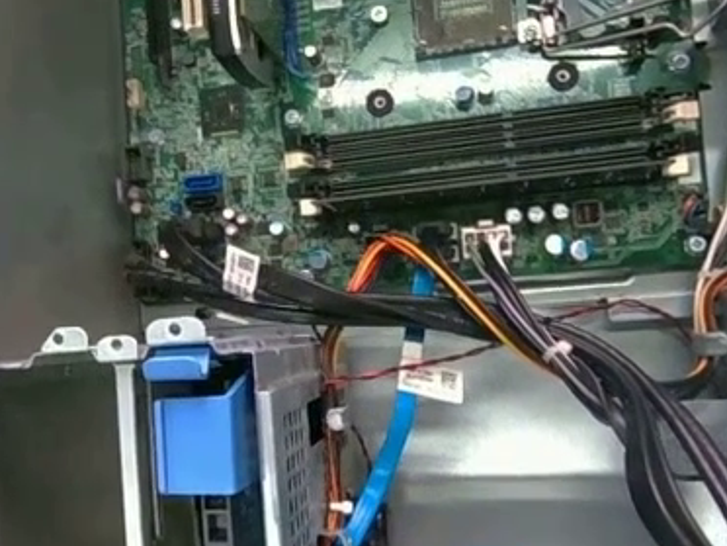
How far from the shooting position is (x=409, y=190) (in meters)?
0.33

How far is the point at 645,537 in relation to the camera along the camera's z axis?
0.34m

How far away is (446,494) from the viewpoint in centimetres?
34.8

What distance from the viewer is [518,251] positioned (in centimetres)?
33.1

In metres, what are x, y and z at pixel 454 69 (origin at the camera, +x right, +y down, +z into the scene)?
(0.038, -0.086, 0.341)

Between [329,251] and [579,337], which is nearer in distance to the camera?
[579,337]

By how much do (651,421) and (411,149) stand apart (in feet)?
0.48

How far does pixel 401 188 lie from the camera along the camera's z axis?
1.090 ft

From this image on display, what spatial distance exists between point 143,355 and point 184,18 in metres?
0.20

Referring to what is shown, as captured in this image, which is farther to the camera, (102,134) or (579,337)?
(102,134)

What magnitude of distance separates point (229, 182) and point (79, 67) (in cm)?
8.3

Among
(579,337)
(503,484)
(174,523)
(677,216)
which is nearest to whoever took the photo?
(174,523)

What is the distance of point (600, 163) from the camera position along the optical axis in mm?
320

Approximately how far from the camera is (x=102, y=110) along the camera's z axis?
33.4 cm

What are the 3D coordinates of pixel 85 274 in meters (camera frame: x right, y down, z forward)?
(-0.111, 0.001, 0.299)

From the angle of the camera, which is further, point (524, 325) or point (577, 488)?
point (577, 488)

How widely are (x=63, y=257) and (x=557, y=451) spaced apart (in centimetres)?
22.0

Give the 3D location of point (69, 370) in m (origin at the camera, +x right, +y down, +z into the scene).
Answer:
(-0.115, 0.038, 0.290)

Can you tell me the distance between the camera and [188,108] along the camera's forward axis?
359mm

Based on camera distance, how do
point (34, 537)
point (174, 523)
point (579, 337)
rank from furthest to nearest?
point (579, 337) → point (34, 537) → point (174, 523)

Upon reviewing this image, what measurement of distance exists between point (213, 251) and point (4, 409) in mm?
125

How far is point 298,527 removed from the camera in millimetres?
240

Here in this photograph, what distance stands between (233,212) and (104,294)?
67 millimetres
